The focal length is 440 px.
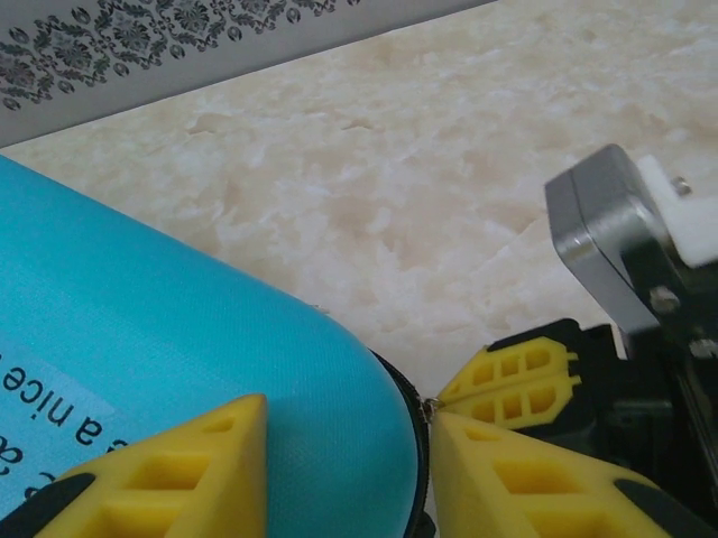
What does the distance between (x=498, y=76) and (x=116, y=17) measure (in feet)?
1.138

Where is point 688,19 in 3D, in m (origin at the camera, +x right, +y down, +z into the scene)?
(0.289, -0.218, 0.376)

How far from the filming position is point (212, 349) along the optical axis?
0.377 feet

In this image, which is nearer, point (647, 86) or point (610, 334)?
point (610, 334)

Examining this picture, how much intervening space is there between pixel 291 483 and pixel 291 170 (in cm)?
32.3

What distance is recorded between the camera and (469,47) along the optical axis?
0.412 meters

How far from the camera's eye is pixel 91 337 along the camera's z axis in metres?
0.116

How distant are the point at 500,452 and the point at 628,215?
58 mm

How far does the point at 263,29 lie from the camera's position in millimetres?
428

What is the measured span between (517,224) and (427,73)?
178 millimetres

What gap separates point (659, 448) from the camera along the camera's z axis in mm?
131

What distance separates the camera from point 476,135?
0.367 metres

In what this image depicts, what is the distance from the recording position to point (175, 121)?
17.58 inches

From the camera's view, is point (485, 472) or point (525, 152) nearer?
point (485, 472)

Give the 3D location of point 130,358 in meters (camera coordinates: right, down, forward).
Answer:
(-0.057, 0.022, 0.113)

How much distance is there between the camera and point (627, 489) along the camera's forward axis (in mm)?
61

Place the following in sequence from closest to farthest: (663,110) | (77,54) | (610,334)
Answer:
(610,334), (663,110), (77,54)
